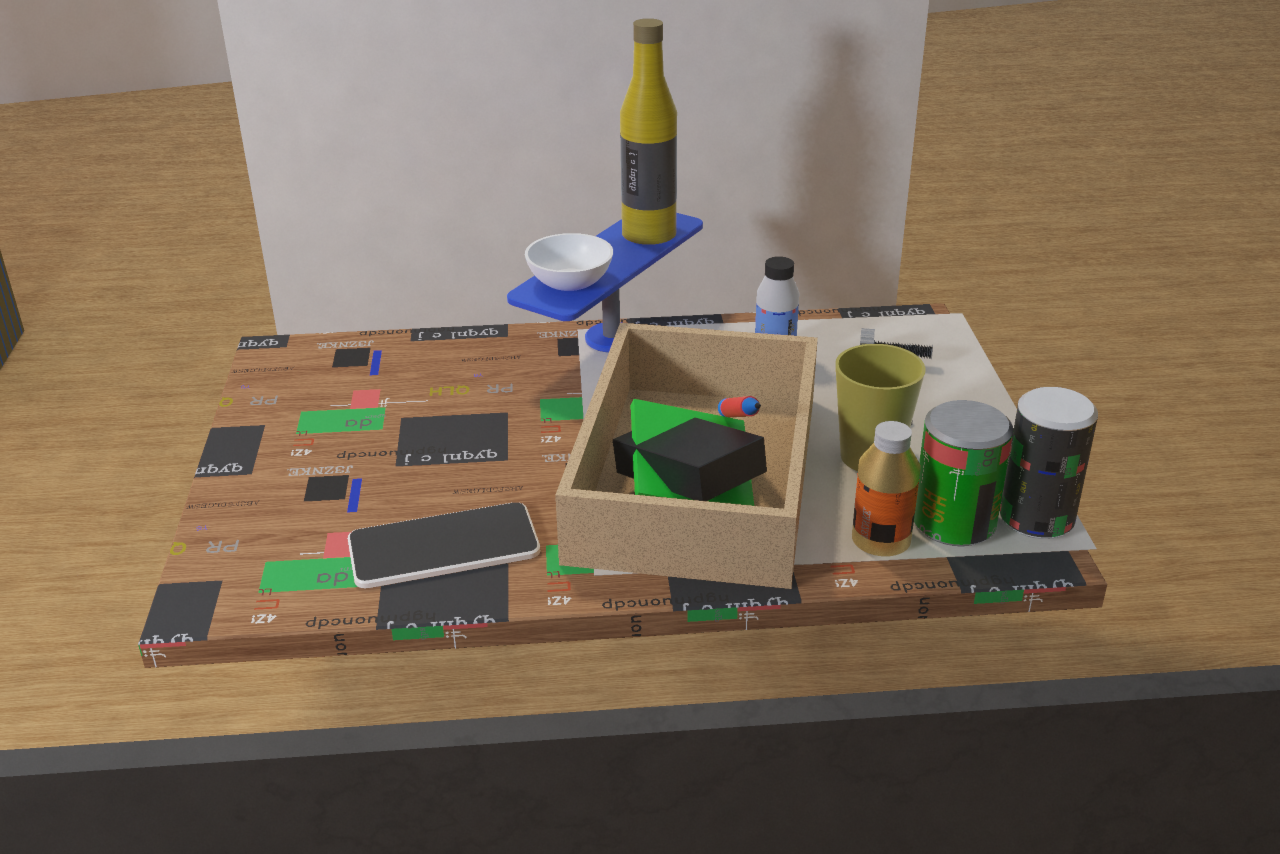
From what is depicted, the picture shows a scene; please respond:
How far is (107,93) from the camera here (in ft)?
13.401

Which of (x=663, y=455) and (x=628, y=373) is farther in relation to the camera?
(x=628, y=373)

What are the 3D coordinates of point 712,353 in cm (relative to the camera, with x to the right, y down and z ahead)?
(7.3, -7.4, 135.2)

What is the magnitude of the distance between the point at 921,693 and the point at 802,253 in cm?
105.6

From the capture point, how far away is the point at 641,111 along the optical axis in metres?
1.374

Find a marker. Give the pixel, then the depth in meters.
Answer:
(739,407), 1.200 meters

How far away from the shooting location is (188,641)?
1.084 meters

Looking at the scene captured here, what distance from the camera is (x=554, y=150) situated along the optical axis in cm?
164.8

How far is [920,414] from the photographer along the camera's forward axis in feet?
4.439

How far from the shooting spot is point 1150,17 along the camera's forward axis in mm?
4648

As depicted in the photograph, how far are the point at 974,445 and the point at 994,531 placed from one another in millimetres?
108

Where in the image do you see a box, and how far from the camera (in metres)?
(696,458), 1.155 metres

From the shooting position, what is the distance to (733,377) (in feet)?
4.473

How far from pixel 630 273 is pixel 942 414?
1.289 feet

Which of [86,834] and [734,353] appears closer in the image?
[86,834]

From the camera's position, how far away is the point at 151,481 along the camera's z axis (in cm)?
237.9

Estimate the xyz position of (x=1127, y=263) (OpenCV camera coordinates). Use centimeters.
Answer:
(111.5, -37.4, 306.5)

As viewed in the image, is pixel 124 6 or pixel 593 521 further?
pixel 124 6

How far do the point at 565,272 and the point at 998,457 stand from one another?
46.0 centimetres
